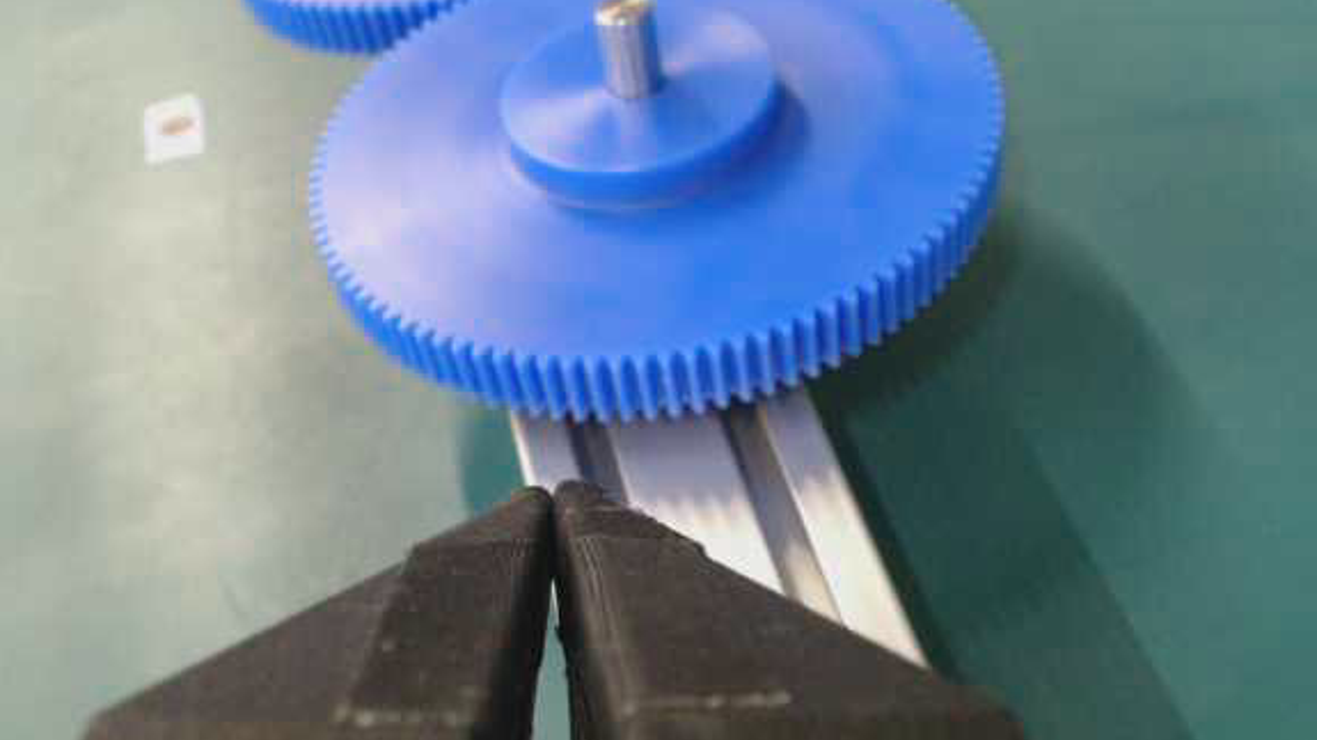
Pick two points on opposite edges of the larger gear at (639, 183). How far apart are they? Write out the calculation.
Real span: about 14.5 cm
Opposite edges: (321, 250), (1002, 107)
Span in the image = sqrt((1002 - 321)^2 + (250 - 107)^2) = 696 px
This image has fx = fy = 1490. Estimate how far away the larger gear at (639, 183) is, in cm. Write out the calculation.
Depth = focal length * real span / span in the image = 1490 * 14.5 / 696 = 31.0 cm
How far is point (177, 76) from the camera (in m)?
0.48
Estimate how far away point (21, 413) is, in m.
0.38
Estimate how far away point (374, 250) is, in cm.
31.2
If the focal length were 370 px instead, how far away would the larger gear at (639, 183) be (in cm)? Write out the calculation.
Depth = focal length * real span / span in the image = 370 * 14.5 / 696 = 7.7 cm
